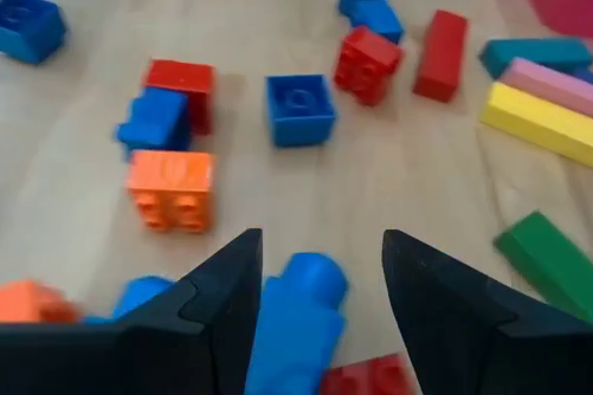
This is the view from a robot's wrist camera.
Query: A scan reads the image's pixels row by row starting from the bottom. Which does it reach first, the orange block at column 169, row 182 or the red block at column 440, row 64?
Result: The orange block
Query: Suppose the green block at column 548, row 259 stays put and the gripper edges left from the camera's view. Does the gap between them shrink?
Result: No
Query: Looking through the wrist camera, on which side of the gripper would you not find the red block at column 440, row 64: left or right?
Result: Left
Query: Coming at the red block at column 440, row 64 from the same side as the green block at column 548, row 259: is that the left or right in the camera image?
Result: Right
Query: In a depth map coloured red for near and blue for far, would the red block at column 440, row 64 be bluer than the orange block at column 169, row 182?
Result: Yes
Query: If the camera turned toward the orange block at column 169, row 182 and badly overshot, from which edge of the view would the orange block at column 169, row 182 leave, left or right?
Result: Right
